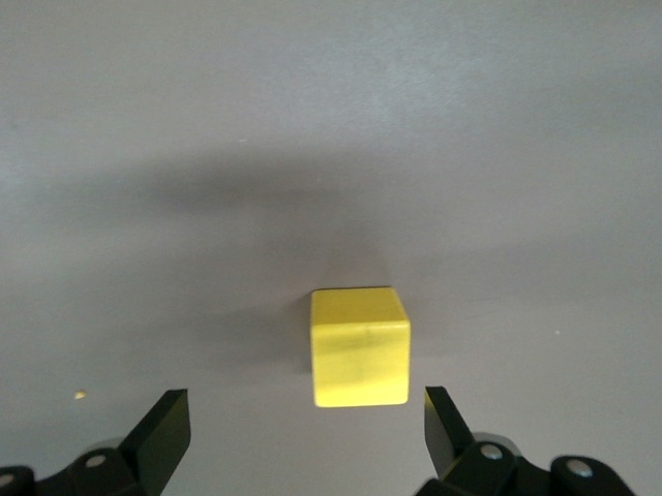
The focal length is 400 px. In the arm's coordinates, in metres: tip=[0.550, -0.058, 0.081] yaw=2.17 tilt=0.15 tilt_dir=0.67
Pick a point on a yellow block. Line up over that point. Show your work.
Yellow block: pixel (359, 326)
Going straight down, the gripper lands at: (310, 345)
Gap right in the image ≈ 0.025 m
Gap up in the image ≈ 0.010 m
Image right, in the arm's axes = (cos(yaw), sin(yaw)) = (cos(2.17), sin(2.17)) = (-0.564, 0.826)
Image up, in the arm's axes = (-sin(yaw), cos(yaw)) = (-0.826, -0.564)
Move = gap right * image right + gap up * image up = 0.025 * (-0.564, 0.826) + 0.010 * (-0.826, -0.564) = (-0.022, 0.015) m
New position = tip + move = (0.550, -0.058) + (-0.022, 0.015) = (0.528, -0.043) m
Length of the move = sqrt((-0.022)^2 + 0.015^2) = 0.027 m
Lined up already (within 0.02 m)? 0.027 >= 0.02, so no
